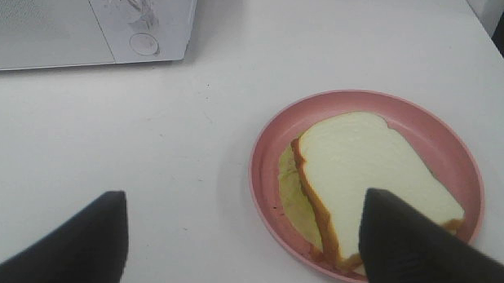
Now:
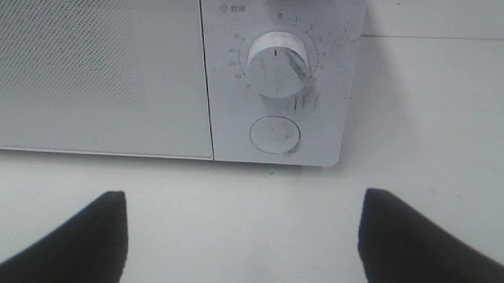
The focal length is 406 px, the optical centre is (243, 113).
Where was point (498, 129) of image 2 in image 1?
[296, 27]
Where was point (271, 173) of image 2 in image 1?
[153, 68]
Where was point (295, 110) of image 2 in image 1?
[149, 29]
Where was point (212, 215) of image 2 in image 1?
[117, 93]
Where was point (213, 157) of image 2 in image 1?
[115, 62]
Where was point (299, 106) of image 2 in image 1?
[150, 26]
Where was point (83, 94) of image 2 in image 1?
[32, 32]
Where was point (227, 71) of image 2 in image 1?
[104, 10]
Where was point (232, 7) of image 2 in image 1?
out of view
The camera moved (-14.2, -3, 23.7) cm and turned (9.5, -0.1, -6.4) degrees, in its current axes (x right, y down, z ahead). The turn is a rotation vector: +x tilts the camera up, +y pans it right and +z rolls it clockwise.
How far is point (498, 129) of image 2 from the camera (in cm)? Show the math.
Match in image 1: (296, 27)
Lens distortion: small
Corrected for the turn = (296, 27) rotated by (-9.5, 0.1, 6.4) degrees = (301, 102)
Disparity in x = 301 - 498 = -197 px
Pixels from centre = 301 - 243 = 58 px
Depth = (focal length * move right - pixels from centre * move ahead) / disparity = (406 * (-14.2) - 58 * 23.7) / (-197) = (-5765.2 - 1374.6) / (-197) = -7139.8 / (-197) = 36.2 cm
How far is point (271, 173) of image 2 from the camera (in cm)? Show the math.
Match in image 1: (153, 68)
Lens distortion: small
Corrected for the turn = (153, 68) rotated by (-9.5, 0.1, 6.4) degrees = (156, 126)
Disparity in x = 156 - 271 = -115 px
Pixels from centre = 156 - 243 = -87 px
Depth = (focal length * move right - pixels from centre * move ahead) / disparity = (406 * (-14.2) - (-87) * 23.7) / (-115) = (-5765.2 - (-2061.9)) / (-115) = -3703.3 / (-115) = 32.2 cm
